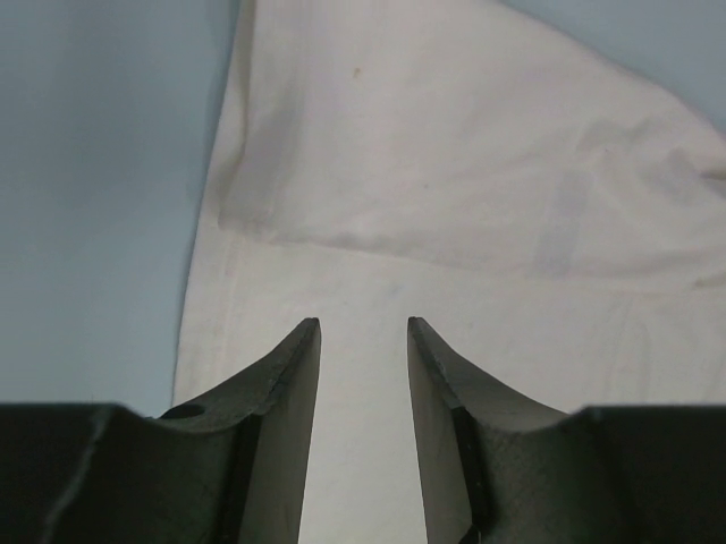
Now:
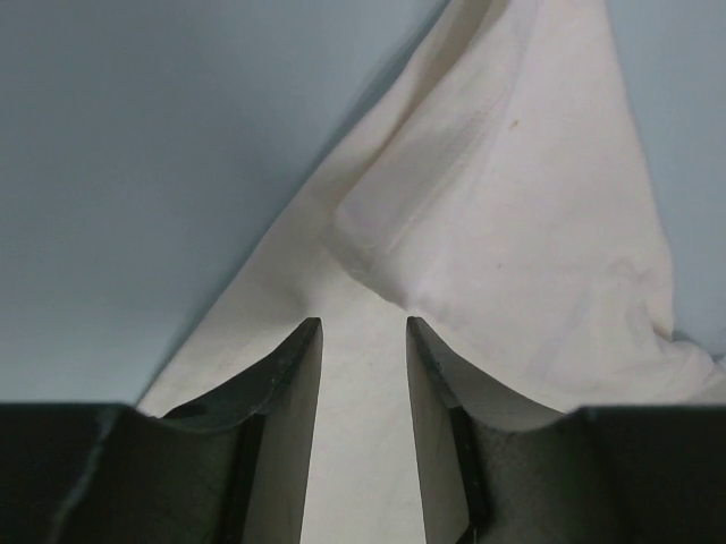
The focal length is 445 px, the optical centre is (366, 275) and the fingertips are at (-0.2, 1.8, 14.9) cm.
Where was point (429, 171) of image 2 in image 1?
[278, 146]
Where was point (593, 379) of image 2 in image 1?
[648, 252]
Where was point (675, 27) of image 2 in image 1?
out of view
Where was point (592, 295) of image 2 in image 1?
[581, 171]
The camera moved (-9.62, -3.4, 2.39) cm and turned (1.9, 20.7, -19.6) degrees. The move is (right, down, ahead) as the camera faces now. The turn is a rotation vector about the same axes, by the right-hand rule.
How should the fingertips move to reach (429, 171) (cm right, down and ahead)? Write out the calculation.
In image 1: (278, 146)
Lens distortion: small
Corrected for the turn = (278, 146) rotated by (-1.9, -20.7, 19.6) degrees = (151, 92)
Parallax in x = 151 − 429 = -278 px
Pixels from centre = 151 − 366 = -215 px
Depth = (focal length × move right − pixels from centre × move ahead) / parallax = (445 × (-9.62) − (-215) × 2.39) / (-278) = (-4280.9 − (-513.85)) / (-278) = -3767.05 / (-278) = 13.6 cm
Right of the camera = (x − centre x) × depth / focal length = (429 − 366) × 13.6 / 445 = 1.9 cm
Down from the camera = (y − centre y) × depth / focal length = (171 − 275) × 13.6 / 445 = -3.2 cm
Offset = (right, down, depth) − fingertips = (1.9, -3.2, 13.6) − (-0.2, 1.8, 14.9) = (2.1, -5.0, -1.3) cm
Would closing now pinch that exact spot? no
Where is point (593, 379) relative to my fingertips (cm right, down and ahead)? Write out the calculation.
In image 1: (648, 252)
Lens distortion: small
Corrected for the turn = (648, 252) rotated by (-1.9, -20.7, 19.6) degrees = (451, 327)
Parallax in x = 451 − 593 = -142 px
Pixels from centre = 451 − 366 = 85 px
Depth = (focal length × move right − pixels from centre × move ahead) / parallax = (445 × (-9.62) − 85 × 2.39) / (-142) = (-4280.9 − 203.15) / (-142) = -4484.05 / (-142) = 31.6 cm
Right of the camera = (x − centre x) × depth / focal length = (593 − 366) × 31.6 / 445 = 16.1 cm
Down from the camera = (y − centre y) × depth / focal length = (379 − 275) × 31.6 / 445 = 7.4 cm
Offset = (right, down, depth) − fingertips = (16.1, 7.4, 31.6) − (-0.2, 1.8, 14.9) = (16.3, 5.6, 16.7) cm
Would closing now pinch that exact spot? no
